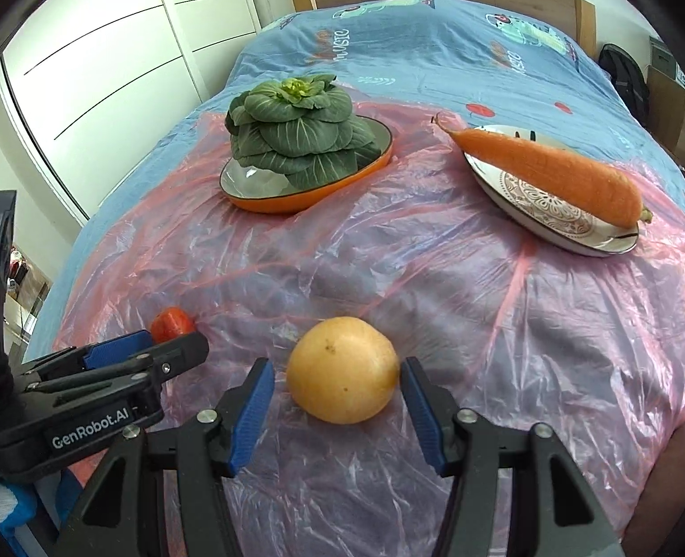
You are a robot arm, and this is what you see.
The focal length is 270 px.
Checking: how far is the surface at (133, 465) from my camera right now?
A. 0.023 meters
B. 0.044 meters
B
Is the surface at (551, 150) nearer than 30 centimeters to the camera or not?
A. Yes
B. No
A
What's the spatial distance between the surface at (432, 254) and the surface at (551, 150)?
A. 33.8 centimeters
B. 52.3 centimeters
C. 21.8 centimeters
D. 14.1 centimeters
D
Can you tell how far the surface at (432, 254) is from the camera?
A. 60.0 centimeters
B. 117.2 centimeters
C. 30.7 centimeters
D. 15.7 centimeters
D
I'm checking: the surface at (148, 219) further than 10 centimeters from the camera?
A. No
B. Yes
B
